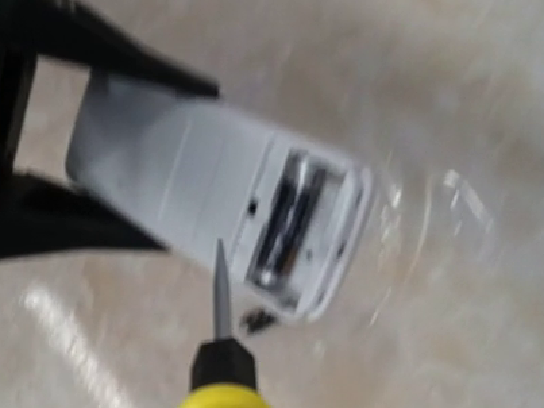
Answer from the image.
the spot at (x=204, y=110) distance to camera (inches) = 9.0
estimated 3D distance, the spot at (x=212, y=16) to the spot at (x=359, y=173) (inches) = 9.4
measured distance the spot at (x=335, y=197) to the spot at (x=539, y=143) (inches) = 7.2
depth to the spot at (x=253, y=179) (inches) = 8.5
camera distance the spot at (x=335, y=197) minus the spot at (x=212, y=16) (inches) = -8.0
